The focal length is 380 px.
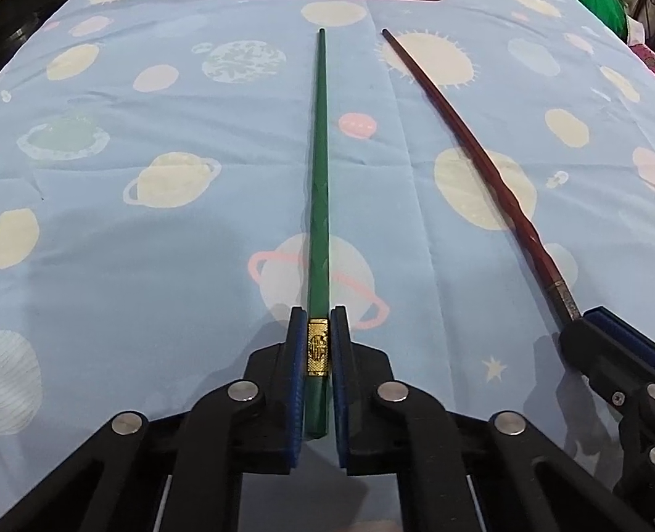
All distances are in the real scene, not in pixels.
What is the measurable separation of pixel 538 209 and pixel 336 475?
0.477 feet

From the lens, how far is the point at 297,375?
0.300ft

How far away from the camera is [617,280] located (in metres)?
0.146

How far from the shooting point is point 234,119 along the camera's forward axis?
0.581 ft

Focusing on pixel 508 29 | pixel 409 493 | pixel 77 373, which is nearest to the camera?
pixel 409 493

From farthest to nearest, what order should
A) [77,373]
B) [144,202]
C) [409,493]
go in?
[144,202] → [77,373] → [409,493]

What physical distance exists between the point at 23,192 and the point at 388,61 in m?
0.227

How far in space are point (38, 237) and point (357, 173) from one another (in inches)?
6.00

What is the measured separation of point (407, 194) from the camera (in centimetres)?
16.1

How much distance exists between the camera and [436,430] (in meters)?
0.070

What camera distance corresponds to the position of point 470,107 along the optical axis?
194 millimetres

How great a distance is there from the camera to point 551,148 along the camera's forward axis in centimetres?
18.3

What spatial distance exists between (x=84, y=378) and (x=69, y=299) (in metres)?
0.034

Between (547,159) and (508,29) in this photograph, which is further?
(508,29)

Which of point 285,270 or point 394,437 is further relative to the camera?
point 285,270

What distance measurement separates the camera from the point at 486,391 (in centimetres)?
12.3

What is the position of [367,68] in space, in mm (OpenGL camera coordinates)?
(25, 117, -204)

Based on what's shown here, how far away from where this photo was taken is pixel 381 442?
0.240 feet

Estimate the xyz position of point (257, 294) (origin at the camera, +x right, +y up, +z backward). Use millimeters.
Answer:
(-25, -11, -136)

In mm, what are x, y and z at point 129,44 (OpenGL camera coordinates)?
(-144, 155, -211)

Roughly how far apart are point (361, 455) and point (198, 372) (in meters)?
0.071

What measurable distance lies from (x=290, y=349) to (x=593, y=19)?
0.538 metres

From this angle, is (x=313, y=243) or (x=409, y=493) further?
(x=313, y=243)
